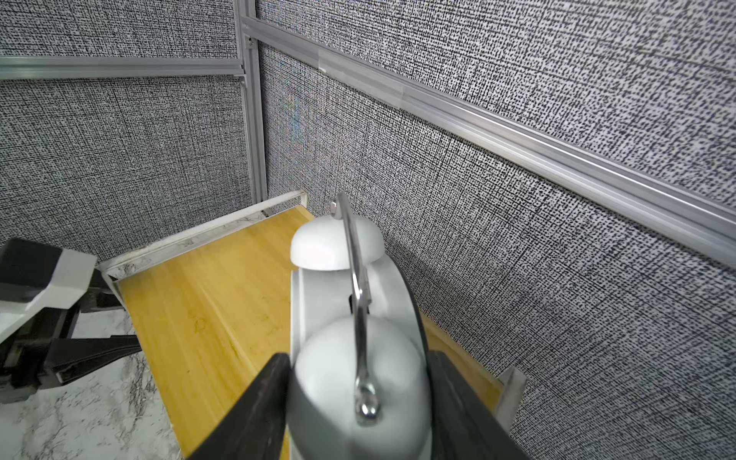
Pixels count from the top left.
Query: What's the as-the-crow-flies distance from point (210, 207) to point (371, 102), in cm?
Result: 62.4 centimeters
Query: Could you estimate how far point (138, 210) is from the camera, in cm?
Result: 67.7 centimeters
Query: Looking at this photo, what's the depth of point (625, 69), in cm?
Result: 22.9 centimeters
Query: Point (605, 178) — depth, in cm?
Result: 23.5 centimeters
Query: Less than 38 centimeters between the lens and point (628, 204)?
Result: yes
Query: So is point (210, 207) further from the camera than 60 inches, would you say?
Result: no
